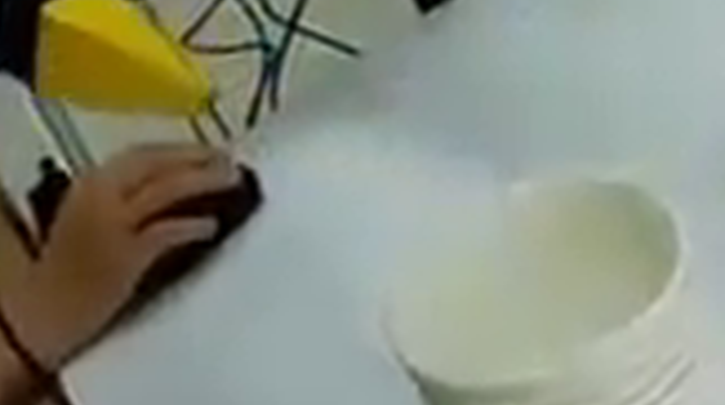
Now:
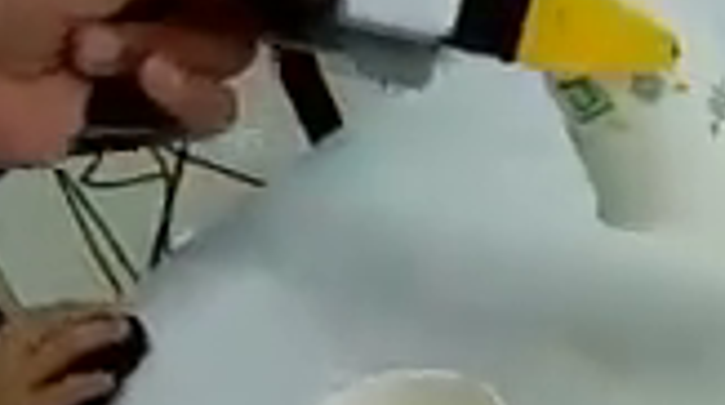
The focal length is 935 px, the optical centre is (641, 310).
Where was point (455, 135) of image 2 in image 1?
[574, 8]
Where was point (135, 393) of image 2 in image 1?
[242, 239]
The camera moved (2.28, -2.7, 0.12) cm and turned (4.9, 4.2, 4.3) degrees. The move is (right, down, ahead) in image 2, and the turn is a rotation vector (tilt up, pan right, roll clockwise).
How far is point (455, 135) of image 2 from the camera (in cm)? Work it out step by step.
Same point in image 1: (574, 8)
Lens distortion: too large to triangulate
Depth by eye: about 62.4 cm
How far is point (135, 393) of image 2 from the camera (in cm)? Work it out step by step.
Same point in image 1: (242, 239)
Lens distortion: too large to triangulate
Depth by eye: about 47.2 cm
